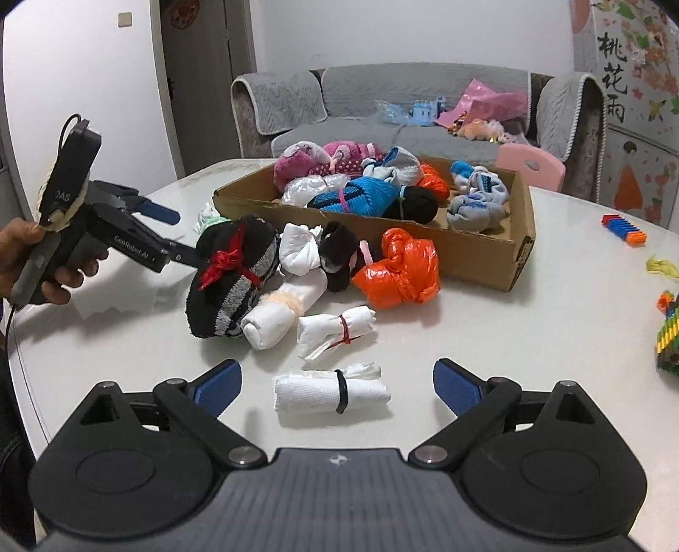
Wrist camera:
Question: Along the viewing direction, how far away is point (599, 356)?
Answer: 16.0 centimeters

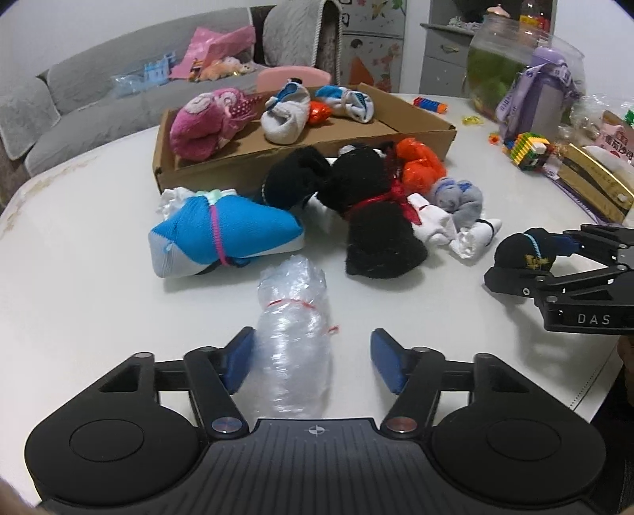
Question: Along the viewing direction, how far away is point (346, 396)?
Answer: 14.5 centimeters

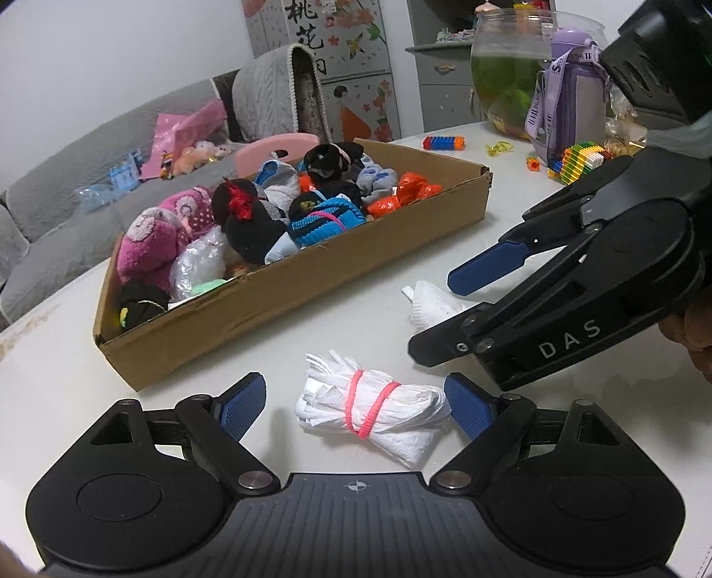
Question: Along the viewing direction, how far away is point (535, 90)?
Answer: 43.1 centimeters

